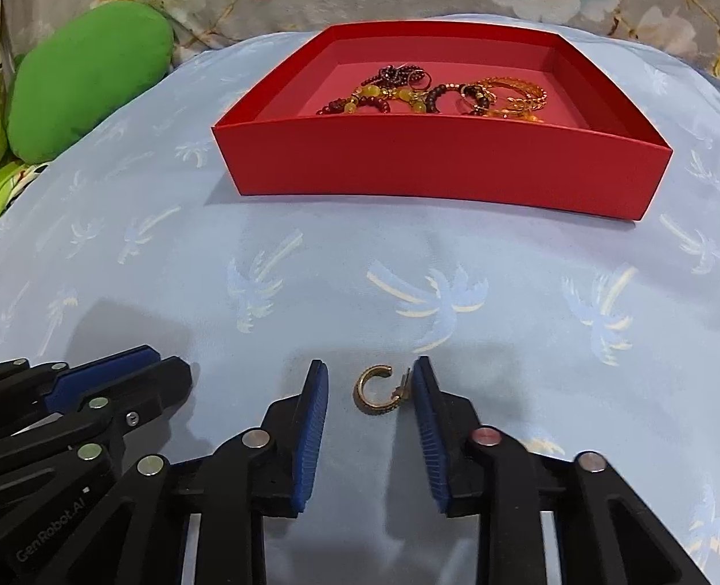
Operator: Estimate the distance between the camera and the point at (557, 70).
1) 394mm
2) 599mm
3) 259mm
4) 170mm
Robot: 3
Operator: Estimate the distance between the camera and the point at (388, 45).
1) 299mm
2) 149mm
3) 75mm
4) 37mm
Robot: 1
Operator: Estimate the distance between the camera and the point at (435, 464).
1) 136mm
2) 78mm
3) 26mm
4) 45mm
Robot: 2
Operator: Estimate the distance between the camera and the point at (544, 353).
1) 121mm
2) 180mm
Robot: 1
Operator: Estimate the distance between the camera and the point at (222, 185).
1) 439mm
2) 100mm
3) 209mm
Robot: 3
Operator: Estimate the distance between the camera and the point at (206, 408).
1) 90mm
2) 128mm
3) 44mm
4) 63mm
Robot: 2
Operator: How far away from the viewer does the point at (676, 286) sit?
1) 123mm
2) 66mm
3) 35mm
4) 18mm
Robot: 1
